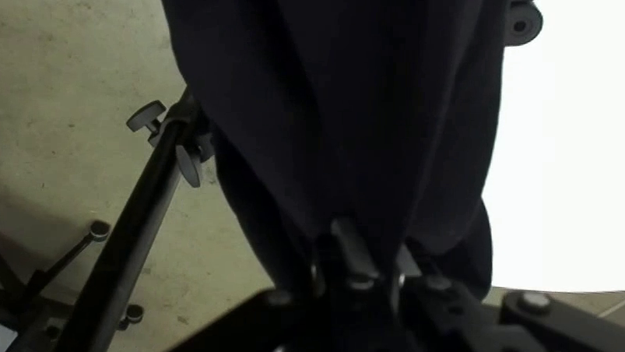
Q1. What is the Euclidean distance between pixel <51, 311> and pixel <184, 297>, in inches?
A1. About 19.7 inches, straight-line.

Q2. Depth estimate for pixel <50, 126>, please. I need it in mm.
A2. The depth is 1754 millimeters.

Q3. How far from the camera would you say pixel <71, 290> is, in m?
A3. About 2.227 meters.

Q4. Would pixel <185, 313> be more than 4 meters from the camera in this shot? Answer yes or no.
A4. No

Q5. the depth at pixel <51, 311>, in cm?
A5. The camera is 197.9 centimeters from pixel <51, 311>.

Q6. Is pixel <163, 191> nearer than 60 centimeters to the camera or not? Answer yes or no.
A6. Yes

